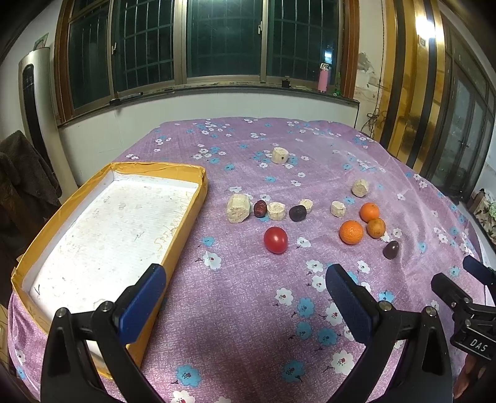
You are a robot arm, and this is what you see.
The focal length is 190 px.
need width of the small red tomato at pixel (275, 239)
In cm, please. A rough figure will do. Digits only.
3
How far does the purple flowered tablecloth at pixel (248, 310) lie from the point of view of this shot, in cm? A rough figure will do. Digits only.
17
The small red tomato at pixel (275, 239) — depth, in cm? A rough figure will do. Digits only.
21
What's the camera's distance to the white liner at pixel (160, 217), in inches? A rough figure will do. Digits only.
10
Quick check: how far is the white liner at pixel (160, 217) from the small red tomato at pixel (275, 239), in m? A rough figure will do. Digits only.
0.17
